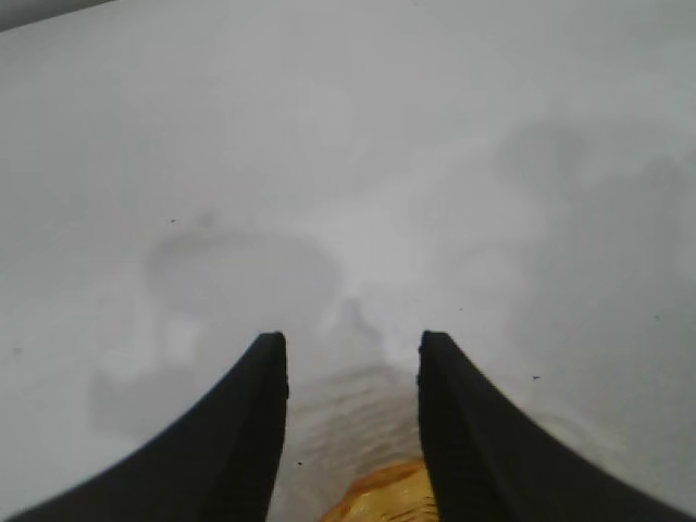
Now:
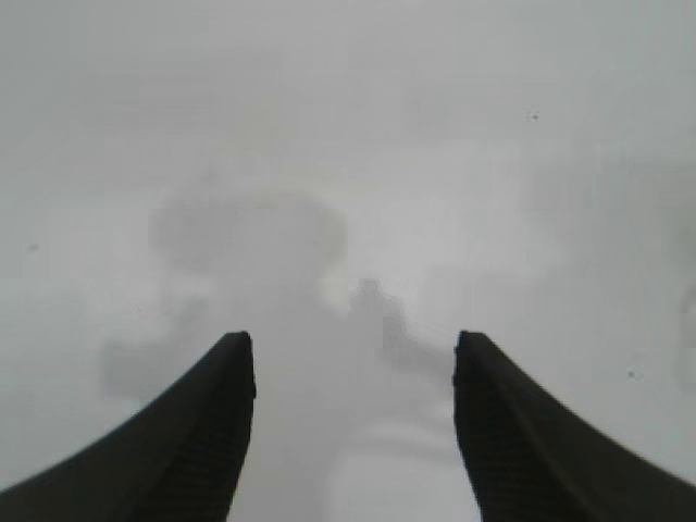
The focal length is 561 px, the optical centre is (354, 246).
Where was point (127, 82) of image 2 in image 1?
out of view
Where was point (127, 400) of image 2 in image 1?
out of view
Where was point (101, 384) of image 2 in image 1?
out of view
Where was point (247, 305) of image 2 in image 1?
out of view
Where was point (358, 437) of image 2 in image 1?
out of view
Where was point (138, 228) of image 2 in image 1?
out of view
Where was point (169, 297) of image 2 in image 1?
out of view
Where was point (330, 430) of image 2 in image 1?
out of view
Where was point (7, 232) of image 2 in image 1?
out of view
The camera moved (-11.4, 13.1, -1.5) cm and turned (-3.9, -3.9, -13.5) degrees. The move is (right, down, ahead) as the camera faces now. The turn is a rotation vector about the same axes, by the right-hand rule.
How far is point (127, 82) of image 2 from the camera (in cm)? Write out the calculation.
Same point in image 1: out of view, so can't triangulate
Estimated depth ≈ 26.9 cm
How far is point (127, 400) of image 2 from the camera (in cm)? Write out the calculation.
Same point in image 1: out of view, so can't triangulate
Estimated depth ≈ 26.2 cm
